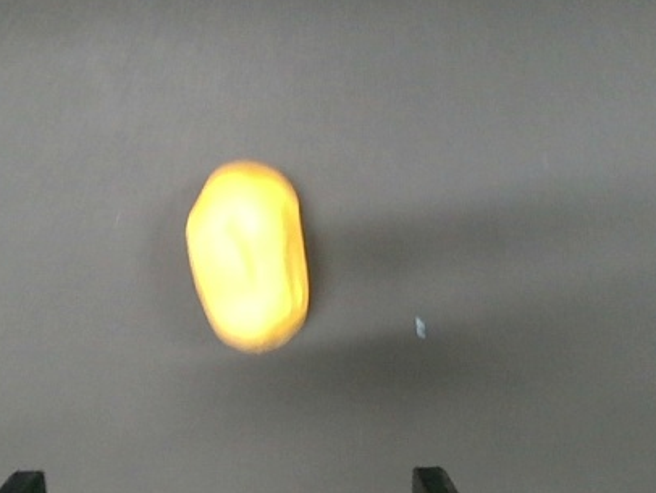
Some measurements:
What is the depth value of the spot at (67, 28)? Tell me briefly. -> Seen from the camera, the spot at (67, 28) lies at a depth of 0.320 metres.
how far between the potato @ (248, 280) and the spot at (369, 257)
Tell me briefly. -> Taking depth into account, the potato @ (248, 280) and the spot at (369, 257) are 0.084 metres apart.
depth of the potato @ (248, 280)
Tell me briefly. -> From the lens, the potato @ (248, 280) is about 0.294 metres away.
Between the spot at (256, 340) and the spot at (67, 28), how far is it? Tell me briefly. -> Between the spot at (67, 28) and the spot at (256, 340), the distance is 0.190 metres.
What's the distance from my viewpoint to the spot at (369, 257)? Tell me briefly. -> Measured from the camera, the spot at (369, 257) is 0.352 metres away.
